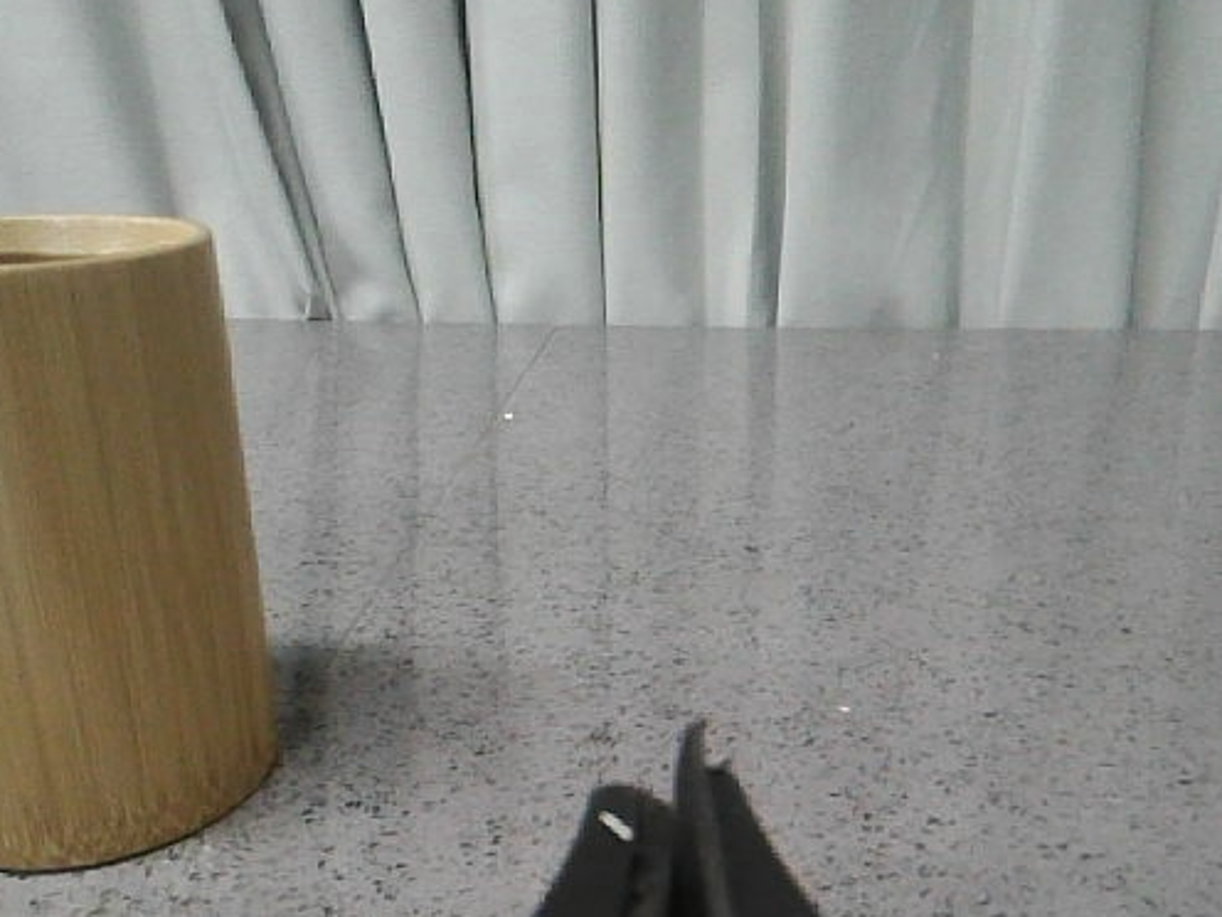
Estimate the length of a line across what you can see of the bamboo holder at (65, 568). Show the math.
Actual size ≈ 15.1 cm
Edges: (14, 218), (96, 861)
Size in pixels = sqrt((96 - 14)^2 + (861 - 218)^2) = 648 px
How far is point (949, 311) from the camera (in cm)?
74.2
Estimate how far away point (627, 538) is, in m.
0.44
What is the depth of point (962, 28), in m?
0.69
